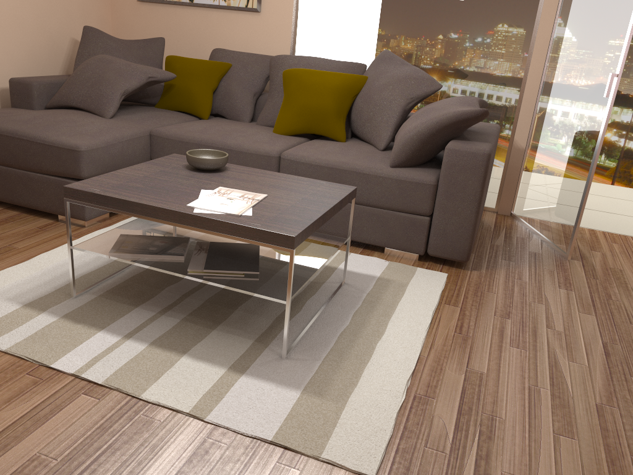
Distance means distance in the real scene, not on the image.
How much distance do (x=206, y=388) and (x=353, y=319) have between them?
86cm

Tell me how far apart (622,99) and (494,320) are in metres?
6.18

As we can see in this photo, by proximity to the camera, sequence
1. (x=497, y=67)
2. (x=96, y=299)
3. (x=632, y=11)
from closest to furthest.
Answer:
(x=96, y=299), (x=632, y=11), (x=497, y=67)

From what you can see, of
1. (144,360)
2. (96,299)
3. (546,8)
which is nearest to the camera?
(144,360)

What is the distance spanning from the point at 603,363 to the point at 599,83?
1903 millimetres

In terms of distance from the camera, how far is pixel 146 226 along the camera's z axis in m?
2.85

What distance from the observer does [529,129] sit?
170 inches

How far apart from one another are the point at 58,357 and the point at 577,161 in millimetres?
3311

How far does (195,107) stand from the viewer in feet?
14.4

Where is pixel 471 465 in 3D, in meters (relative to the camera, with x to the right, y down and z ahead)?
(0.52, 0.76, 1.82)

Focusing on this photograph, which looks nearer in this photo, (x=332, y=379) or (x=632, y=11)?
(x=332, y=379)

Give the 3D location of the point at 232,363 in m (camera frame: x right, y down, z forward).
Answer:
(-0.34, 0.51, 2.23)

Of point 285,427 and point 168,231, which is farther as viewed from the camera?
point 168,231

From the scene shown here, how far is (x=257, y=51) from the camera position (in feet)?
16.1

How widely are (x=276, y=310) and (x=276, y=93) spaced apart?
7.11 feet

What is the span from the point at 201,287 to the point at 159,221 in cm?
64

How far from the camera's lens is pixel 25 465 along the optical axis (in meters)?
1.65

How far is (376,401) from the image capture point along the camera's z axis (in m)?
2.08

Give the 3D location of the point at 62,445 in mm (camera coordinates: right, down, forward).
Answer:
(-808, 661, 1742)

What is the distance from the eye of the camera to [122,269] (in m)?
2.93

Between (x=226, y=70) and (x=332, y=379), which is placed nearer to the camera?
(x=332, y=379)

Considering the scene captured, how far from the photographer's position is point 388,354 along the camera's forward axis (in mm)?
2403

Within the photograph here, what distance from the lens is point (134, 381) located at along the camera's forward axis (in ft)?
6.75
